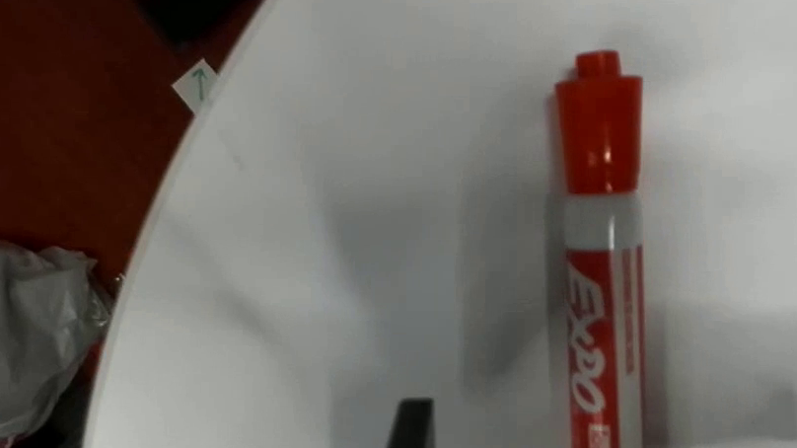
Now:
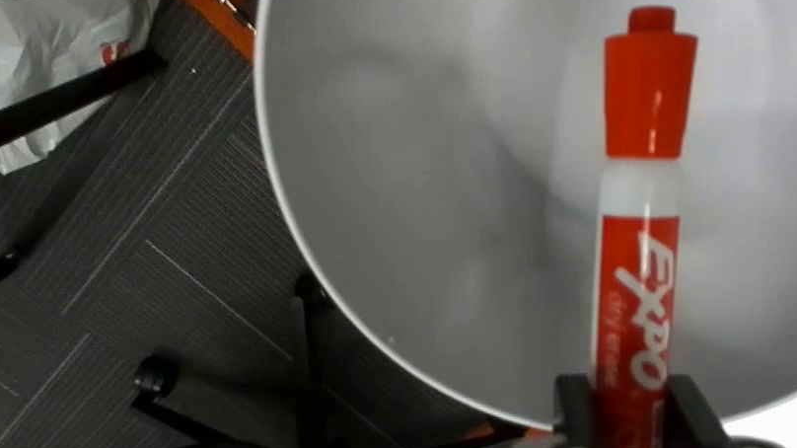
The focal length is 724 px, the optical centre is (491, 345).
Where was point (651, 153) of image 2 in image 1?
moved
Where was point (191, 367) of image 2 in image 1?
out of view
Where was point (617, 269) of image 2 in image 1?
moved
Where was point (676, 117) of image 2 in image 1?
moved
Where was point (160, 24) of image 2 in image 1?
[64, 404]
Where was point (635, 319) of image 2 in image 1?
moved
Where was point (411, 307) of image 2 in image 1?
out of view
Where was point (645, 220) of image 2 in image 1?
moved
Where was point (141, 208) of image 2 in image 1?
out of view
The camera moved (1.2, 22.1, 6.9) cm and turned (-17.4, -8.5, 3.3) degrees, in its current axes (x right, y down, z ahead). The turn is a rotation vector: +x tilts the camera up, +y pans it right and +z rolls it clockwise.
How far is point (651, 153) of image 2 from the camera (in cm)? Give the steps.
Same point in image 1: it moved, so can't triangulate
Depth ≈ 14.4 cm
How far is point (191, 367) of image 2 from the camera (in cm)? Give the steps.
Same point in image 1: out of view, so can't triangulate
Depth ≈ 123.8 cm
